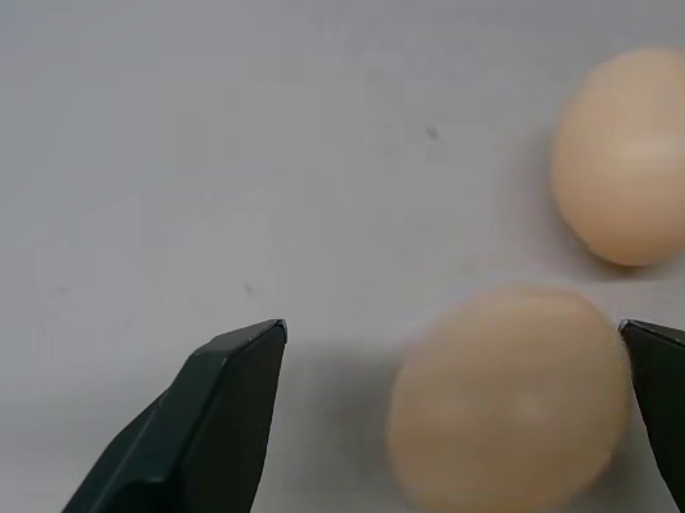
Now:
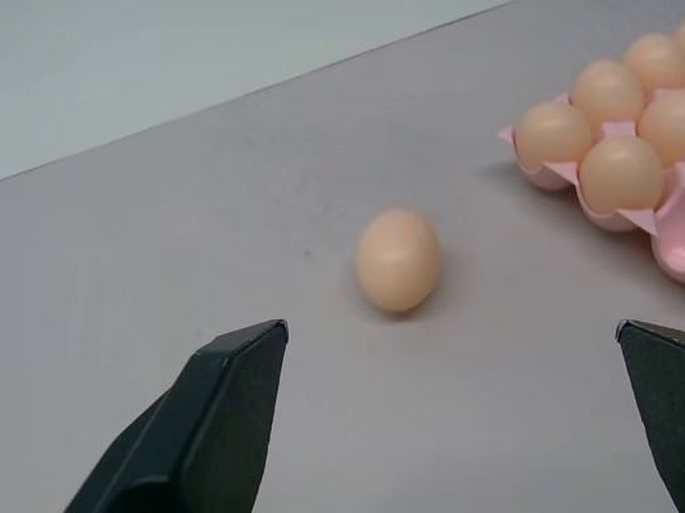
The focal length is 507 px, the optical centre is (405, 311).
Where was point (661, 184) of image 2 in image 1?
out of view
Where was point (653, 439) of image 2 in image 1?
on the gripper
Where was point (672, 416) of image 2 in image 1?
on the gripper
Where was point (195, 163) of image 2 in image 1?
out of view
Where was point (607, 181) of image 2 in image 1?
out of view
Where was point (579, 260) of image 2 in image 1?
out of view
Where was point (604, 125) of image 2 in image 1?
out of view
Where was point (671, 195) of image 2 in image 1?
out of view
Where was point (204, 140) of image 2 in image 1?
out of view
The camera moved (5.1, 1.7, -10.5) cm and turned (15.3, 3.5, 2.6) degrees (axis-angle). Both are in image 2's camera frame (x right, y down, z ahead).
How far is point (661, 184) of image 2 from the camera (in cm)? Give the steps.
Match in image 1: out of view, so can't triangulate
Depth ≈ 22.7 cm
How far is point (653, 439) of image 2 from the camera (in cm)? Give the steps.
Match in image 1: it moves with the camera, so can't triangulate
Depth ≈ 8.8 cm
